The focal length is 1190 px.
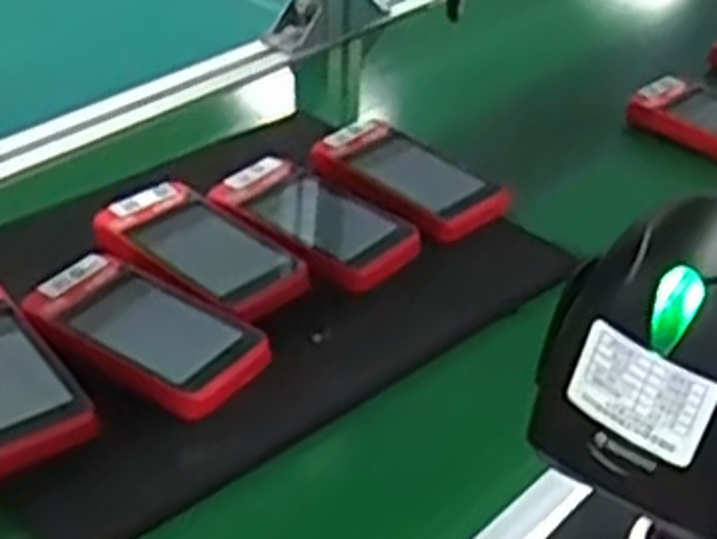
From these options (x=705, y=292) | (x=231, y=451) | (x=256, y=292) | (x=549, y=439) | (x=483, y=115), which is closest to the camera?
(x=705, y=292)

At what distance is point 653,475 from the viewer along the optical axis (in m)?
0.315

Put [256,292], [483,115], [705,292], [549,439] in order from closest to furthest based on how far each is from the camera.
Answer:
[705,292] → [549,439] → [256,292] → [483,115]

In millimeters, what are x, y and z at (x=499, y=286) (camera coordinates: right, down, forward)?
(81, 10, 684)

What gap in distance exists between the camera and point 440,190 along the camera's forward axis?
75.1cm

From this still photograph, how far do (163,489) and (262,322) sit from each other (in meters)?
0.111

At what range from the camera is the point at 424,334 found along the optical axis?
661 mm

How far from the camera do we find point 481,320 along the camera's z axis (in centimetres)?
67.1

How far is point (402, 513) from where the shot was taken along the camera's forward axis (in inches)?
30.27

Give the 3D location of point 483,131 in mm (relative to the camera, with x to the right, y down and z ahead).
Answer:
(109, -121, 1042)

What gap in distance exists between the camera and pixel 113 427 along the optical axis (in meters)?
0.571

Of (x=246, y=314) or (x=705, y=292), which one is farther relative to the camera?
(x=246, y=314)

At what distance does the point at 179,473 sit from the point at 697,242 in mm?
326

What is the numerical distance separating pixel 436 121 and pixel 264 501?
414 mm

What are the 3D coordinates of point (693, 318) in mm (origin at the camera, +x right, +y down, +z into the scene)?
(86, 13, 301)

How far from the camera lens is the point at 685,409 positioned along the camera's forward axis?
0.304 metres

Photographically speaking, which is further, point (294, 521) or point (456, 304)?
point (294, 521)

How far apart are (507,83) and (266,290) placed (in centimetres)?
41.2

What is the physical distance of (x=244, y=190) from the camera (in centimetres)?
71.6

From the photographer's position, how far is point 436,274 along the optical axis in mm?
691

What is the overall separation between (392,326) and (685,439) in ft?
1.181

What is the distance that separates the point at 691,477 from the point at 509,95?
707mm

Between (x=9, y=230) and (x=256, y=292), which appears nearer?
(x=256, y=292)
